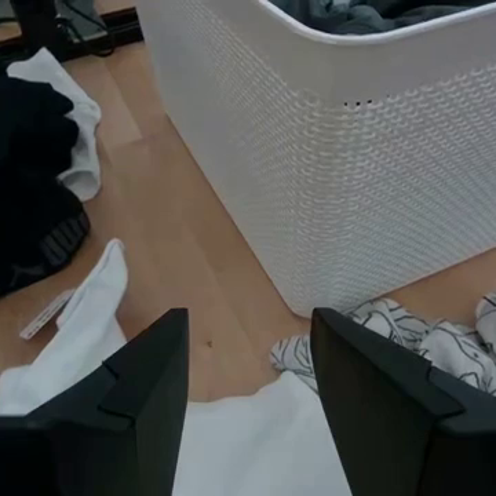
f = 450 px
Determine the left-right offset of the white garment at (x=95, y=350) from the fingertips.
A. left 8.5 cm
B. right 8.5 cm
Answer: A
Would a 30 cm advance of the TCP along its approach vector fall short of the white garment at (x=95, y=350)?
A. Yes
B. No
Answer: B
